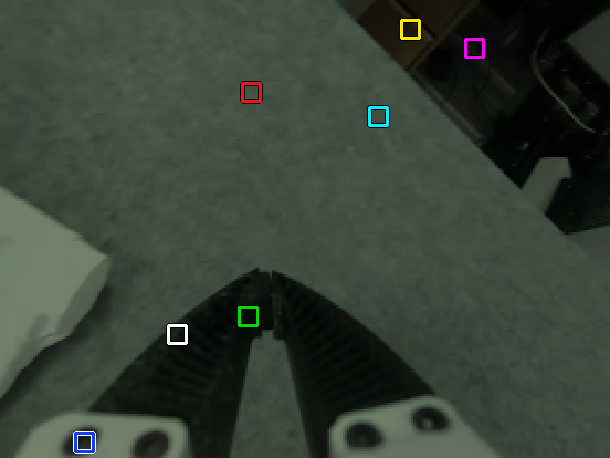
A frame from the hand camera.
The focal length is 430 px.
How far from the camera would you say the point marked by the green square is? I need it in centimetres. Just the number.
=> 11.5
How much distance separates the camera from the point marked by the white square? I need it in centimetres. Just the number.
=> 10.3
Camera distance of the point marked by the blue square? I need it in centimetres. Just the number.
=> 7.3
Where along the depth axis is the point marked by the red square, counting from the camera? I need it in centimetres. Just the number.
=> 30.7
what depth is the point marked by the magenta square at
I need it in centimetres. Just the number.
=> 152.3
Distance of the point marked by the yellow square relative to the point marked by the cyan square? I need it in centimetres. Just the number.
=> 94.4
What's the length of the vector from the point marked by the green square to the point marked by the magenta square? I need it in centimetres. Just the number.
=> 166.7
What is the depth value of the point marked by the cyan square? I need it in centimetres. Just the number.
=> 33.3
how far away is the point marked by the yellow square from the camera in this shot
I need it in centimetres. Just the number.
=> 114.2
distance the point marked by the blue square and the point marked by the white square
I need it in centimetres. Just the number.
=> 3.2
